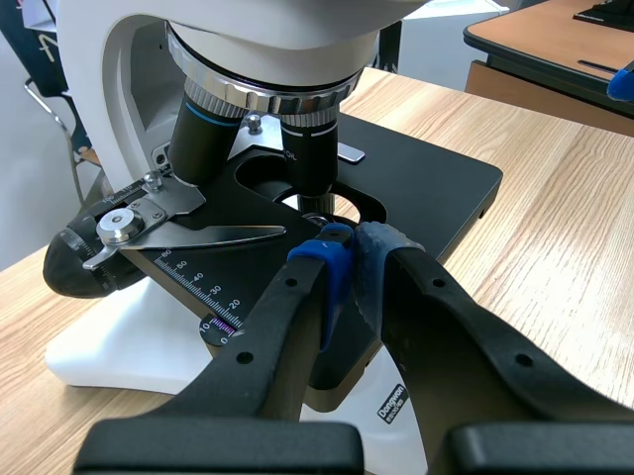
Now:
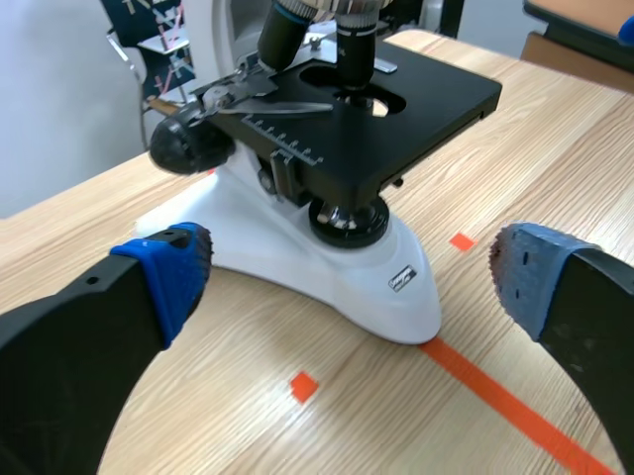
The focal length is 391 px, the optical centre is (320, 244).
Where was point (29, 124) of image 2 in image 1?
out of view
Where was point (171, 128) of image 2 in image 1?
[72, 244]
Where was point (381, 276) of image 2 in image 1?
[369, 405]
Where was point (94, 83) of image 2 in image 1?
[15, 138]
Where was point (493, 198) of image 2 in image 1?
[475, 258]
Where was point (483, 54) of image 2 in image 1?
[434, 90]
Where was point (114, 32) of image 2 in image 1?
[32, 82]
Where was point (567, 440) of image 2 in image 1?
out of view
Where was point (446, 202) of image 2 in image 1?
hidden
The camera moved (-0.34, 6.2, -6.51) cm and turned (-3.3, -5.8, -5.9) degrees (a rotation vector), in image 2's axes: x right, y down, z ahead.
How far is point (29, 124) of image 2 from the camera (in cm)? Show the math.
In image 1: out of view, so can't triangulate
Depth ≈ 116.2 cm
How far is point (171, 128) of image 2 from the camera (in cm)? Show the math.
In image 1: (72, 244)
Lens distortion: small
Corrected for the turn = (72, 244) rotated by (3.3, 5.8, 5.9) degrees = (126, 200)
Shift in y = 200 - 128 = 72 px
Pixels from centre = 200 - 244 = -44 px
Depth = (focal length × move down - pixels from centre × move ahead) / shift = (391 × 6.2 - (-44) × (-6.51)) / 72 = (2424.2 - 286.44) / 72 = 2137.76 / 72 = 29.7 cm
